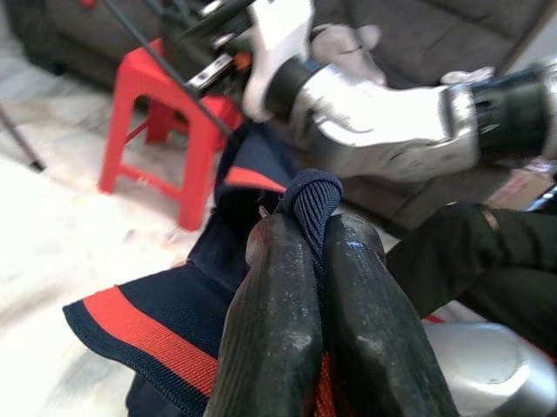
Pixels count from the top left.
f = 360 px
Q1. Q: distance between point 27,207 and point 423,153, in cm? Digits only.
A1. 106.9

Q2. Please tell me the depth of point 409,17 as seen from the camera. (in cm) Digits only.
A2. 90.9

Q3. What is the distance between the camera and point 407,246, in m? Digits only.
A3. 0.791

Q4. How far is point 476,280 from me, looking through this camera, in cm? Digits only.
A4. 76.2

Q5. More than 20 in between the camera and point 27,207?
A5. yes

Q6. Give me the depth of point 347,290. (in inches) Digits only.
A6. 2.4

